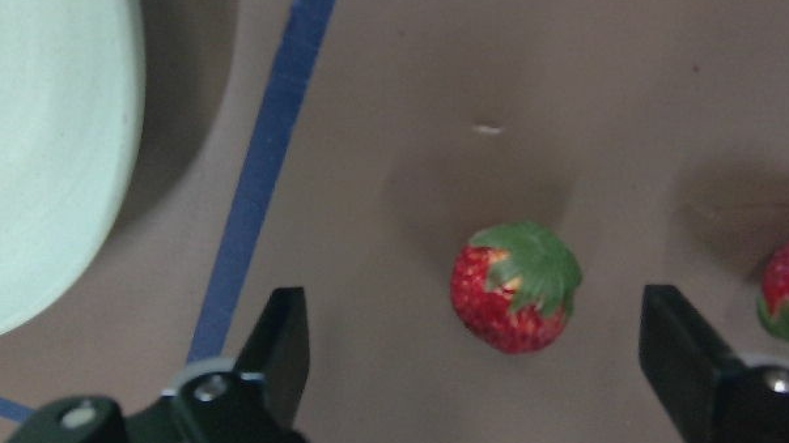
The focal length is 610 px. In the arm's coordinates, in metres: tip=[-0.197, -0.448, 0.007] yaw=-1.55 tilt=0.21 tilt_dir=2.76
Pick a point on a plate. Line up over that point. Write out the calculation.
Plate: pixel (71, 28)
Going straight down, the gripper lands at: (473, 305)
Gap right in the picture: about -0.094 m
Gap up in the picture: about 0.072 m
Picture right, in the arm's axes = (cos(yaw), sin(yaw)) = (cos(-1.55), sin(-1.55)) = (0.021, -1.000)
Picture up, in the arm's axes = (-sin(yaw), cos(yaw)) = (1.000, 0.021)
Move = gap right * picture right + gap up * picture up = -0.094 * (0.021, -1.000) + 0.072 * (1.000, 0.021) = (0.070, 0.096) m
Goal = tip + move = (-0.197, -0.448) + (0.070, 0.096) = (-0.127, -0.352) m
Length of the move = sqrt(0.070^2 + 0.096^2) = 0.119 m
Lined up already (within 0.02 m)? 0.119 >= 0.02, so no
